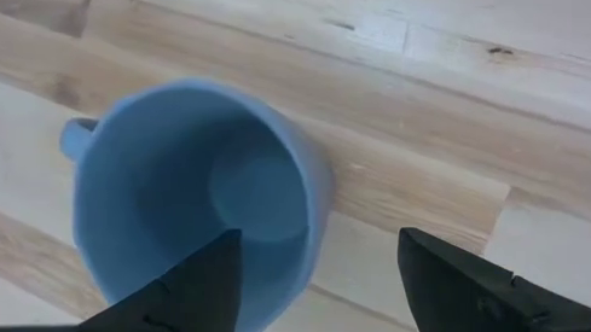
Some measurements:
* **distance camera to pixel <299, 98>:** 215 mm
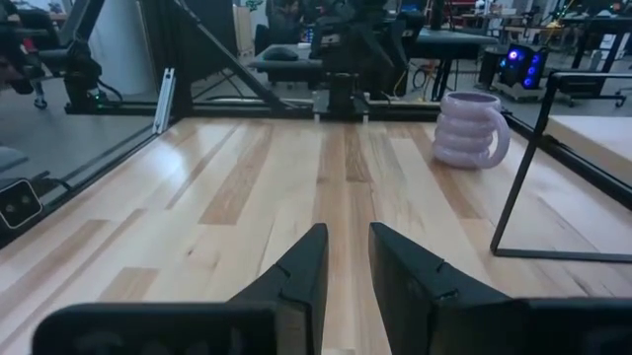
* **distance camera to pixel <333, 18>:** 461 mm
